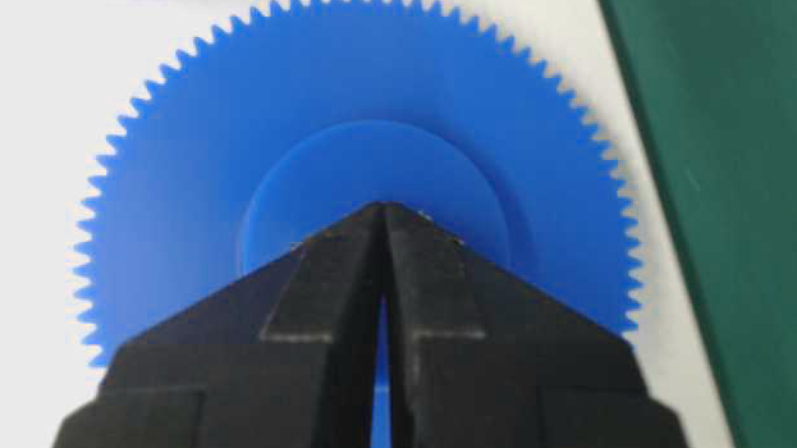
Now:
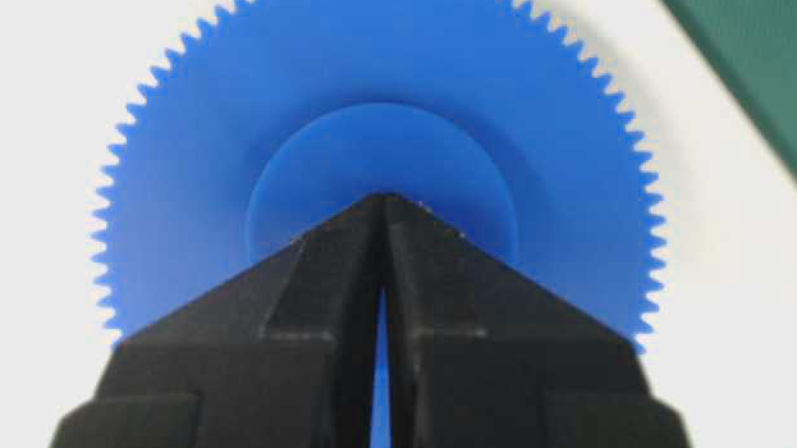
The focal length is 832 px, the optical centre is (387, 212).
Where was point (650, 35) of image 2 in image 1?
out of view
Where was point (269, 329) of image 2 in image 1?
on the gripper
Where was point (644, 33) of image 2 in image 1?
out of view
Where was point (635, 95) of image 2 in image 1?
out of view
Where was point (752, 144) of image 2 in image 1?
out of view
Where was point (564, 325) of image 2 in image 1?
on the gripper
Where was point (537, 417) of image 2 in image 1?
on the gripper
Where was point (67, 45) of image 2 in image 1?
out of view
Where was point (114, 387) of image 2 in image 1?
on the gripper
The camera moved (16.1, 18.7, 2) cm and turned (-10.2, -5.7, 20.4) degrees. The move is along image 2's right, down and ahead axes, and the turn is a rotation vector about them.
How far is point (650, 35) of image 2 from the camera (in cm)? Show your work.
In image 1: out of view, so can't triangulate
Estimated depth ≈ 18.6 cm
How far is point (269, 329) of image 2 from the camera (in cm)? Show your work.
In image 1: it moves with the camera, so can't triangulate
Estimated depth ≈ 8.8 cm
